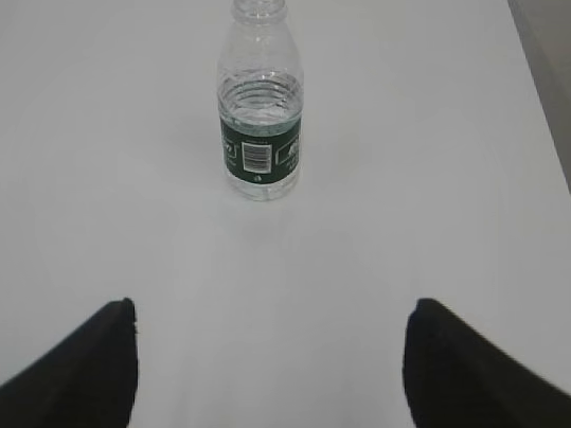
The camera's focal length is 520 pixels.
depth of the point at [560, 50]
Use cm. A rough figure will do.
76 centimeters

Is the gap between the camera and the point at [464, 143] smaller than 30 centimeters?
no

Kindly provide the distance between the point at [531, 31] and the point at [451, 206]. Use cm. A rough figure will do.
46 centimeters

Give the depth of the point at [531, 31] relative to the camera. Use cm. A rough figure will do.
74 centimeters

